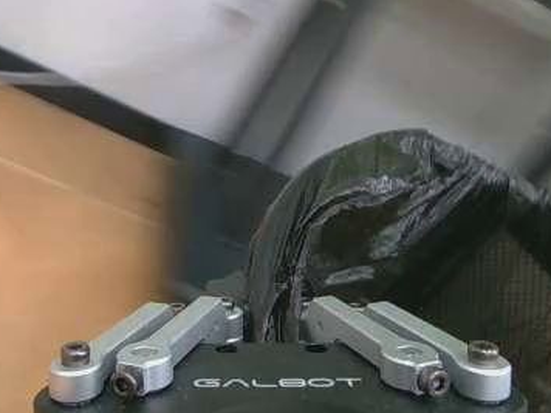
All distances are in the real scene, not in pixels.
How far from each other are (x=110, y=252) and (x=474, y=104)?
0.721m

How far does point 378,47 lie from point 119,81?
462 mm

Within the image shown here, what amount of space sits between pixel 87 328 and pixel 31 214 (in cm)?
20.4

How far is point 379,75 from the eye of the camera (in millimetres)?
1103

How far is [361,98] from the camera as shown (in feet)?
3.686

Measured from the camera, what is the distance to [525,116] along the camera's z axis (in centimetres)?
118.5

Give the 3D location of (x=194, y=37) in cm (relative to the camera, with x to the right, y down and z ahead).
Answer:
(-14.1, -29.2, 103.1)

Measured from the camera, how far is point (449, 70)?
3.656 ft

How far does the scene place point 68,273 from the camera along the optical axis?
782 millimetres

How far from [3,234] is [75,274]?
0.106 m

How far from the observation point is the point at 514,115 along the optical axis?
3.871 ft

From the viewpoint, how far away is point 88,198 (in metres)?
0.930

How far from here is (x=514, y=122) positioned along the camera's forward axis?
1.188 metres

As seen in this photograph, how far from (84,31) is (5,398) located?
0.637 metres

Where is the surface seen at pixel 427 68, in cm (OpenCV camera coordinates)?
(27.3, -25.0, 110.8)

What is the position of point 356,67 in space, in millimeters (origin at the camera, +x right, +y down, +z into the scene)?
(144, -249, 1088)

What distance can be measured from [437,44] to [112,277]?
0.687 meters

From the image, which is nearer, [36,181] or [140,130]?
[36,181]

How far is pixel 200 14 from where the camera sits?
101.0cm
